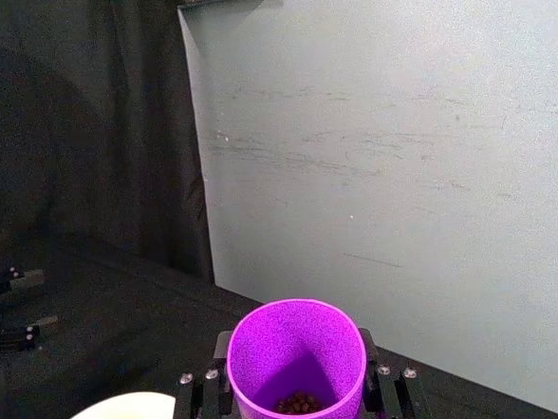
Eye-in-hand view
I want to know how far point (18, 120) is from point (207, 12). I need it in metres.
0.464 metres
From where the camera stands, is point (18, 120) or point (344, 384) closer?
point (344, 384)
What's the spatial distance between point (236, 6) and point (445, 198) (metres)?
0.565 metres
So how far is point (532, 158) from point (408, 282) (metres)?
0.317 metres
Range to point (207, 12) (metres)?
0.813 metres
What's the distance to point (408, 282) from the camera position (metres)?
0.760 metres
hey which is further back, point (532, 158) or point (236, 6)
point (236, 6)
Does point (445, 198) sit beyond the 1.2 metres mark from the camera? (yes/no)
no
